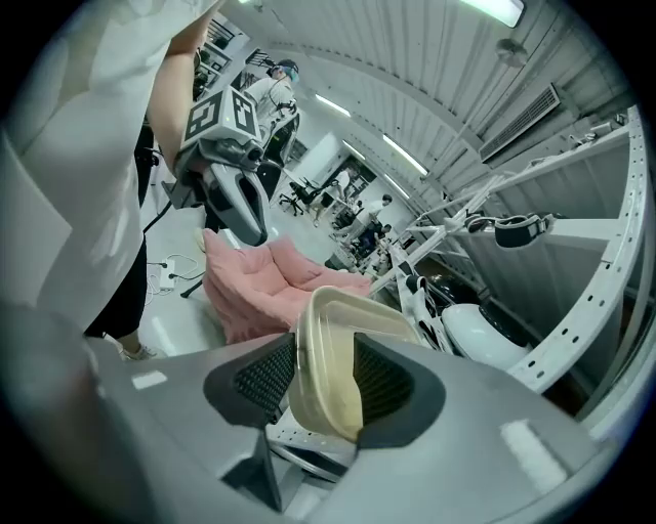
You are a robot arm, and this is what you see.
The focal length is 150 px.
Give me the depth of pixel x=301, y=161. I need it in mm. I'd estimate 4614 millimeters.
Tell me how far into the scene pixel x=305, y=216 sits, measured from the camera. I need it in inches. That's 154.2 inches.
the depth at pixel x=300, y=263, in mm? Its depth is about 1032 millimeters.
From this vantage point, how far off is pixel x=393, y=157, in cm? The depth is 363.5 centimeters.
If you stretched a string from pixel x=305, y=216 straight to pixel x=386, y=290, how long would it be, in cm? It's about 323.3 centimeters.
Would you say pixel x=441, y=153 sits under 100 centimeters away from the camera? no
